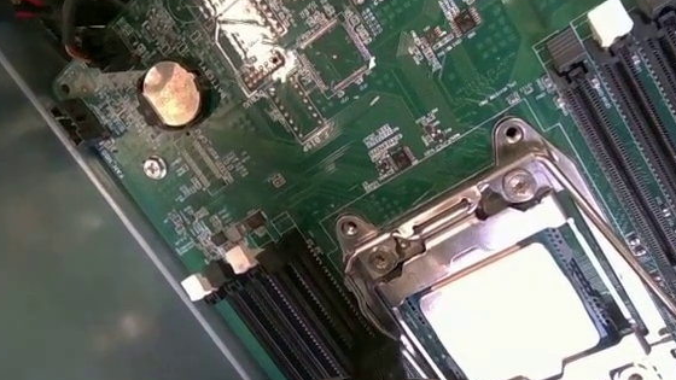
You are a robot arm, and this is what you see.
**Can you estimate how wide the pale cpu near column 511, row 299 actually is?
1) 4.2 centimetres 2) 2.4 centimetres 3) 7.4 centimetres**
1

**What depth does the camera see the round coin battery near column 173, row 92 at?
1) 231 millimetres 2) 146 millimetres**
2

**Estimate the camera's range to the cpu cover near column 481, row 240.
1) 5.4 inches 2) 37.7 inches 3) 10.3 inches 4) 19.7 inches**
1

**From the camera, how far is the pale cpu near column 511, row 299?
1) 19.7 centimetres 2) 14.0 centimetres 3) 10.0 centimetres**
2

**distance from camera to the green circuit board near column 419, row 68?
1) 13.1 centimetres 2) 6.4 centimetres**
1

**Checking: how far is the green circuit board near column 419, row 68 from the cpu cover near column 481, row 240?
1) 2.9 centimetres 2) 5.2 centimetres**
2

